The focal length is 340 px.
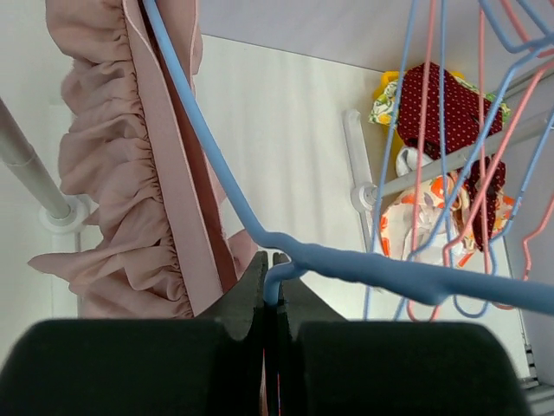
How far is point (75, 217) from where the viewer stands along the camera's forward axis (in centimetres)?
46.5

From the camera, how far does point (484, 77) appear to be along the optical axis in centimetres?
82.4

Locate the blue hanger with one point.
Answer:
[227, 180]

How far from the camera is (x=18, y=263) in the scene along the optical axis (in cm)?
45.4

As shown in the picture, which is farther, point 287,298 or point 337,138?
point 337,138

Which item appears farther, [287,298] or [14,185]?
[14,185]

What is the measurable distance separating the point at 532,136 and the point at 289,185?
0.37m

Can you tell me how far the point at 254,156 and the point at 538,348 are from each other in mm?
806

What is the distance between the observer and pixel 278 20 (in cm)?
61.1

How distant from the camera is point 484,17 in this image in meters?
0.62

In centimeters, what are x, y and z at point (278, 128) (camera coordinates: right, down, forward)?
(0.0, -15.8, 64.8)

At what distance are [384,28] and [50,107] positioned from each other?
23.57 inches

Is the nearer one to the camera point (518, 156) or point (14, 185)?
point (14, 185)

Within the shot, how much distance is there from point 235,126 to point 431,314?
540mm

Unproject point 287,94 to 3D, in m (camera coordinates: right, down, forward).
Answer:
(0.019, -0.232, 0.673)

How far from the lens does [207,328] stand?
33 millimetres

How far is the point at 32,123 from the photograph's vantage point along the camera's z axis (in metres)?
0.50

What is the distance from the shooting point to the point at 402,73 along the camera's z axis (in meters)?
0.70
